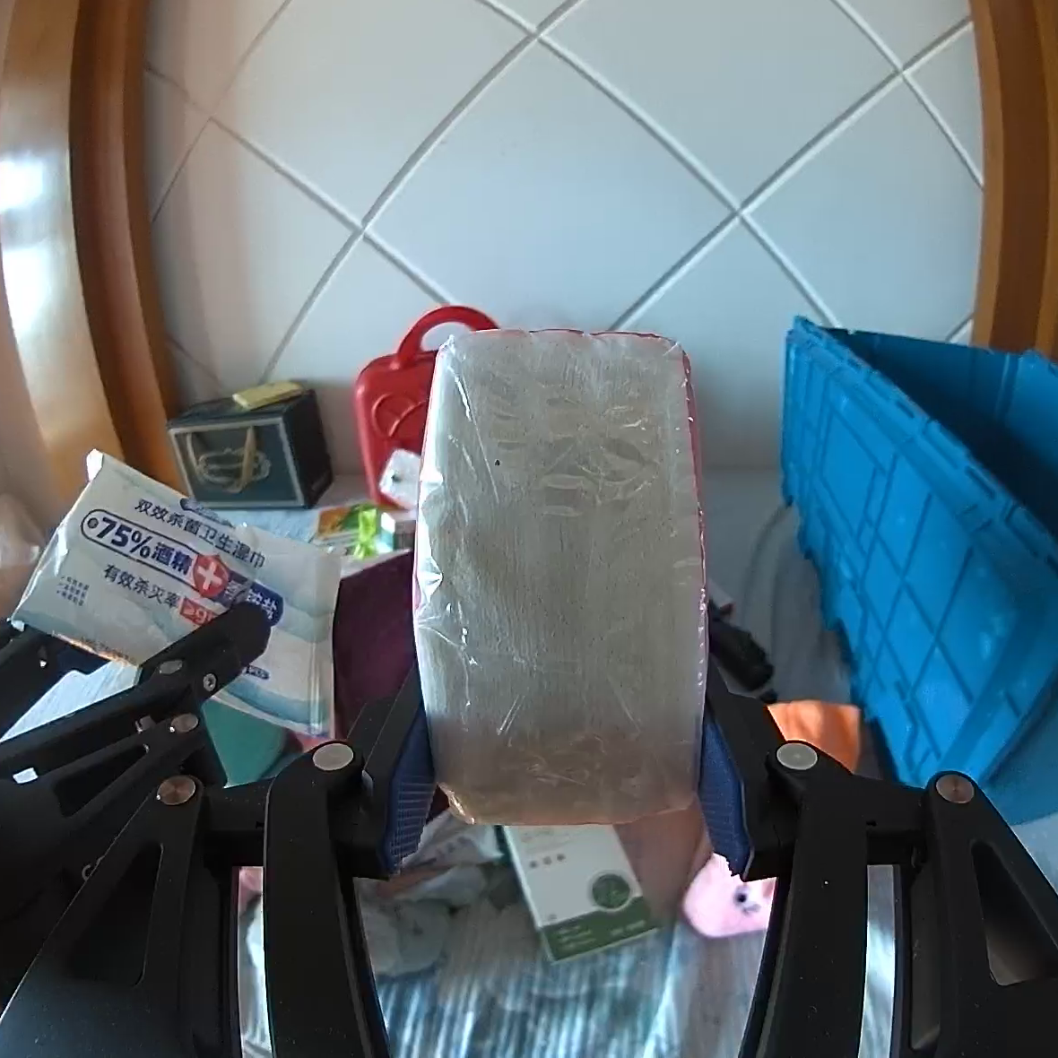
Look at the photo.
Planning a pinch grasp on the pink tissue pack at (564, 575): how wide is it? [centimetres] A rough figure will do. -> About 5 centimetres.
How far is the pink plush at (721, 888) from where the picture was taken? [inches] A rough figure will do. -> About 11 inches.
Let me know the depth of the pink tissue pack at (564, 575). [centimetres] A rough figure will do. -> About 9 centimetres.
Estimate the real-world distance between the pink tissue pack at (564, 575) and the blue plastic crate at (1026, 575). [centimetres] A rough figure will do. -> About 24 centimetres.
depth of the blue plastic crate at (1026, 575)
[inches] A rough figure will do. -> About 8 inches.
